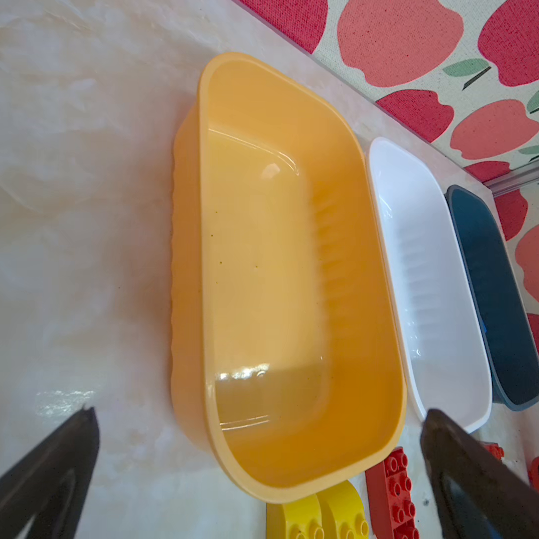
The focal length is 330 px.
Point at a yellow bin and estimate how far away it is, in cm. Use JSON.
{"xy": [287, 382], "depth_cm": 24.9}
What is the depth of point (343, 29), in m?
0.434
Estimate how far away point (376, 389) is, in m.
0.243
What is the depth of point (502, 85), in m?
0.542
